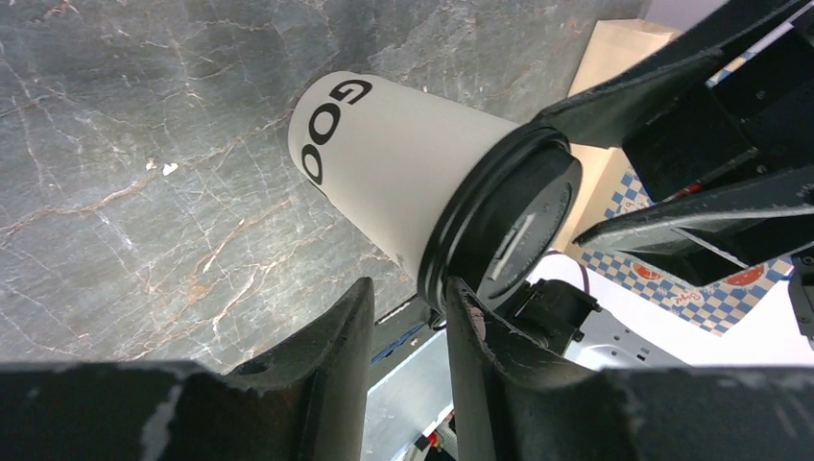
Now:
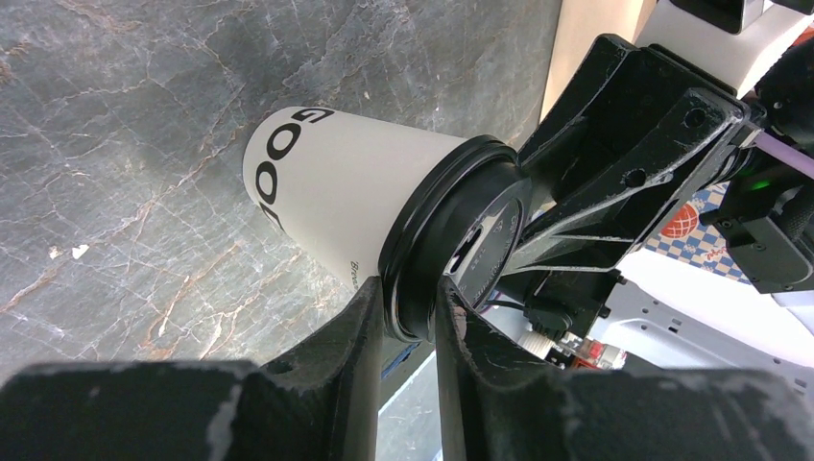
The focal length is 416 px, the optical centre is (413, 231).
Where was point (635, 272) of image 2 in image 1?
[610, 303]
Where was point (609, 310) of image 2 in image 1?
[582, 335]
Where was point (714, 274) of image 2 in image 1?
[679, 317]
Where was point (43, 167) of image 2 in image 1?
[169, 81]
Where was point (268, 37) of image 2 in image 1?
[368, 14]
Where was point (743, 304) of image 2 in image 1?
[702, 348]
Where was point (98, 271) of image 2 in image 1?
[177, 192]
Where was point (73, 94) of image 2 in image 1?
[213, 21]
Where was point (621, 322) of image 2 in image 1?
[593, 346]
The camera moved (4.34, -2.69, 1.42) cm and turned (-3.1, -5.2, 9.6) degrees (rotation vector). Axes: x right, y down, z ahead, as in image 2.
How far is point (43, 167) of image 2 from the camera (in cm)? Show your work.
Match in image 1: (169, 81)
Lens distortion: small
Without the rotation = (169, 81) rotated by (3.1, 5.2, -9.6) degrees = (191, 102)
Disparity in x = 191 - 43 = 148 px
Pixels from centre = 191 - 413 = -222 px
Depth = (focal length · move right - pixels from centre · move ahead) / disparity = (416 · 4.34 - (-222) · 1.42) / 148 = (1805.44 - (-315.24)) / 148 = 2120.68 / 148 = 14.3 cm
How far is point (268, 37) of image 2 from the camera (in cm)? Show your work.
Match in image 1: (368, 14)
Lens distortion: small
Without the rotation = (368, 14) rotated by (3.1, 5.2, -9.6) degrees = (367, -5)
Disparity in x = 367 - 268 = 99 px
Pixels from centre = 367 - 413 = -46 px
Depth = (focal length · move right - pixels from centre · move ahead) / disparity = (416 · 4.34 - (-46) · 1.42) / 99 = (1805.44 - (-65.32)) / 99 = 1870.76 / 99 = 18.9 cm
